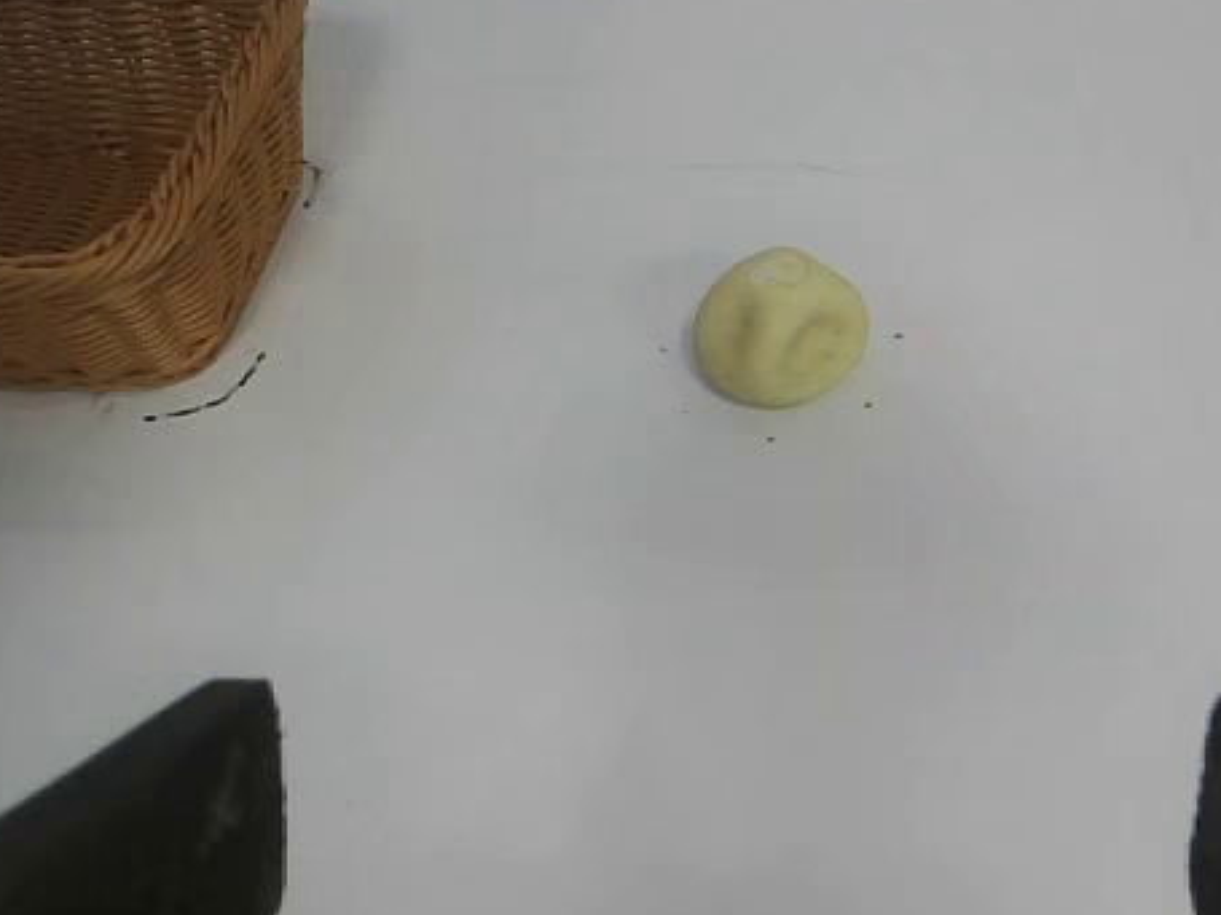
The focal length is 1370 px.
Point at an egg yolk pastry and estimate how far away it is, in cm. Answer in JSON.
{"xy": [784, 331], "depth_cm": 47.0}
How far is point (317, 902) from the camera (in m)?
0.369
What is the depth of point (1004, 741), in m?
0.396
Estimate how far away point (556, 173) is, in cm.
58.8
